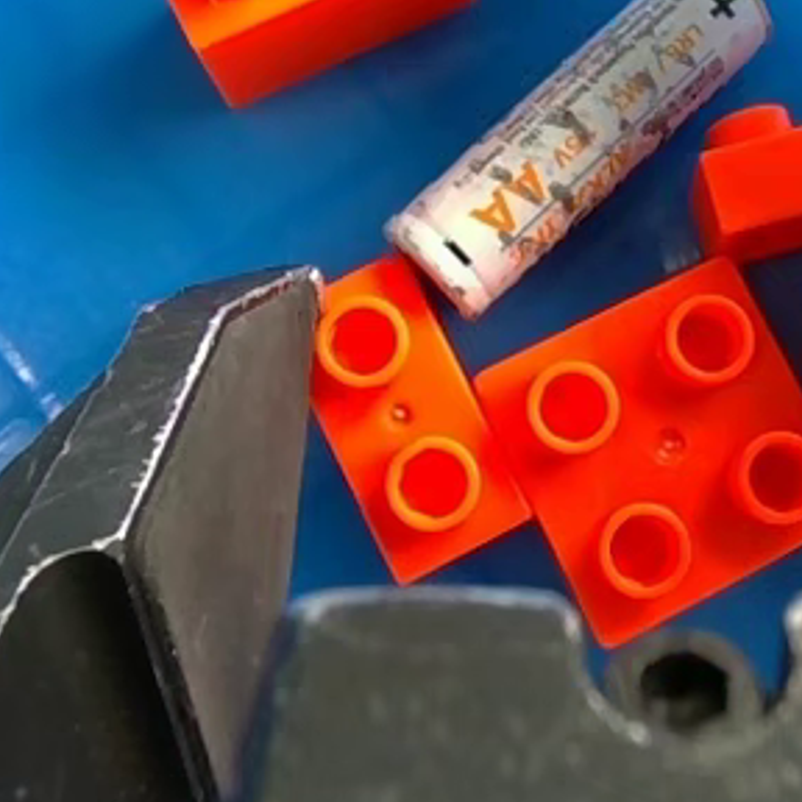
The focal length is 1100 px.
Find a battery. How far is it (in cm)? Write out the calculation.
Pixel: (572, 174)
Endpoints: (544, 82), (627, 172)
Size in the image = √((627 − 544)² + (172 − 82)²) = 122 px
Real size ≈ 1.3 cm
Distance from the camera = focal length × real size ÷ size in the image = 1100 × 1.3 ÷ 122 = 11.7 cm
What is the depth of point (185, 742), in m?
0.066
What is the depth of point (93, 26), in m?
0.125
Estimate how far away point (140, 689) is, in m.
0.064
